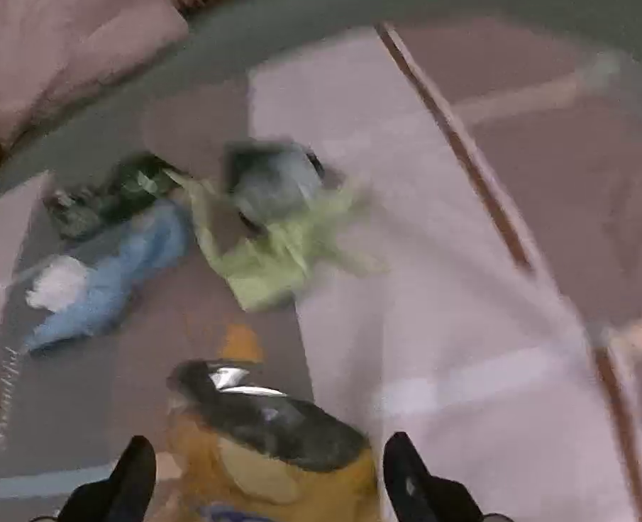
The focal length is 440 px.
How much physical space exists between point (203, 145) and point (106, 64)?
1.205 ft

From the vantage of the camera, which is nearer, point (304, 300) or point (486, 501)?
point (486, 501)

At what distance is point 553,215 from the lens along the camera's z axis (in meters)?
0.234

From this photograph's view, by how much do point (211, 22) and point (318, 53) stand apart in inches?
12.94

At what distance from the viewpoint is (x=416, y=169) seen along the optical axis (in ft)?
0.931

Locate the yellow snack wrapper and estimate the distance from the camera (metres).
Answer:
[280, 509], 0.115 metres

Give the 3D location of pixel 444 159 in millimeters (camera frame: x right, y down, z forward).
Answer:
(84, -70, 284)

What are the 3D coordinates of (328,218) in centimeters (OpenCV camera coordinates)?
(0.4, -2.4, 24.2)

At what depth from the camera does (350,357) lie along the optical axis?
0.696 feet

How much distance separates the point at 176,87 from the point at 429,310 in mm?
432

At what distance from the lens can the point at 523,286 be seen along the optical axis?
7.93 inches

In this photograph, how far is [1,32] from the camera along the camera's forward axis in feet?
1.905

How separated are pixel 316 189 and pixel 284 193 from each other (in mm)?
23

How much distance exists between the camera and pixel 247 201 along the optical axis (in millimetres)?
224

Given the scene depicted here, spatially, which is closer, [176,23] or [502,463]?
[502,463]

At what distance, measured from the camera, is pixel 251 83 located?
1.407 ft

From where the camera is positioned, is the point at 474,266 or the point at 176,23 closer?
the point at 474,266

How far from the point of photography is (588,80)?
0.295 meters
